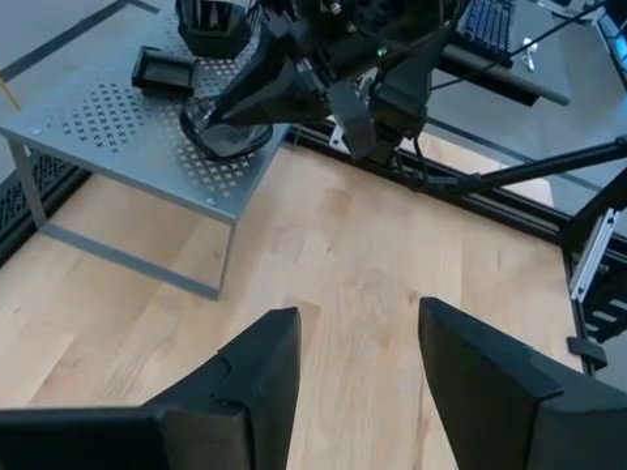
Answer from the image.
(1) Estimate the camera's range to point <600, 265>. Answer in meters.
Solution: About 0.710 meters from the camera.
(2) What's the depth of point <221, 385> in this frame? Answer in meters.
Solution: I'd say 0.064 meters.
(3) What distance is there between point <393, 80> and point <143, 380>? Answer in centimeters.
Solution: Looks like 50.3 centimeters.
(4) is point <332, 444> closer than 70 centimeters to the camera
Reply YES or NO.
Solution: YES
